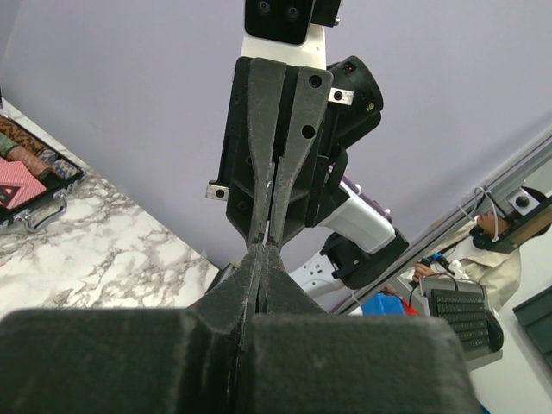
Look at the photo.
Prompt: Please compare the point at <237, 66> and the point at <62, 398> and say which is nearer to the camera.
[1] the point at <237, 66>
[2] the point at <62, 398>
Response: [2] the point at <62, 398>

Prompt: Please compare the point at <241, 116> and the point at <312, 231> and say which is nearer to the camera.
[1] the point at <241, 116>
[2] the point at <312, 231>
Response: [1] the point at <241, 116>

Prompt: Please compare the point at <245, 47> and the point at <342, 121> and say which is nearer to the camera.
[1] the point at <245, 47>
[2] the point at <342, 121>
Response: [1] the point at <245, 47>

